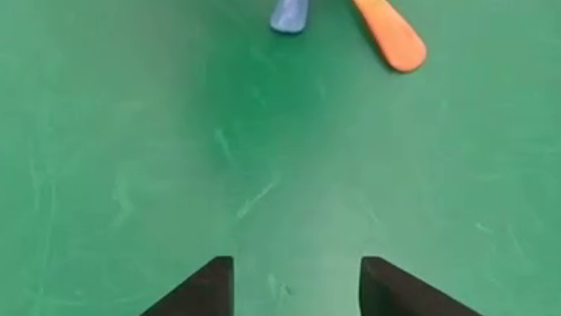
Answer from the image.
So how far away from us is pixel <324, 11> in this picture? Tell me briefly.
About 0.277 meters.
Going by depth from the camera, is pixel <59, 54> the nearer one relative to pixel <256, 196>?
No
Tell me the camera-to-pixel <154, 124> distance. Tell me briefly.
Roughly 0.240 meters from the viewpoint.
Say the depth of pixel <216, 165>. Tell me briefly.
Somewhere near 0.229 meters.
